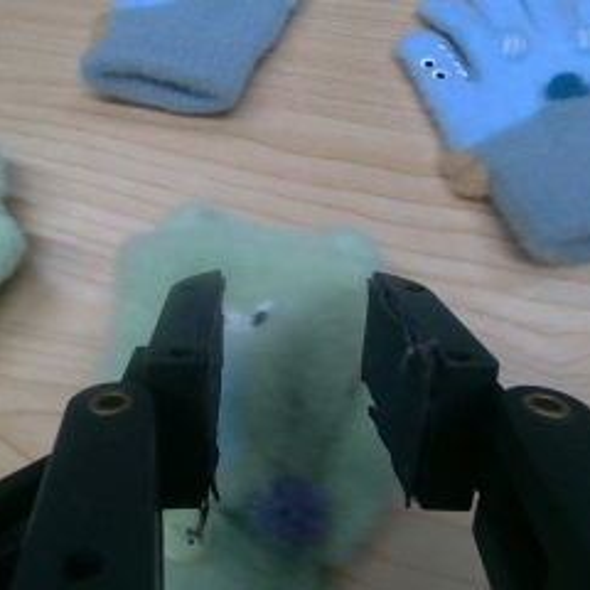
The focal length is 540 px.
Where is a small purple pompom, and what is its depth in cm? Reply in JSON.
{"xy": [288, 510], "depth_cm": 12.4}
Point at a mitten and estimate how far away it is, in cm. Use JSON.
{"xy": [532, 84], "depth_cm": 18.0}
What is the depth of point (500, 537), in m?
0.064
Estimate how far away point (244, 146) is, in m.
0.184
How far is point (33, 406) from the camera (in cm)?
14.3
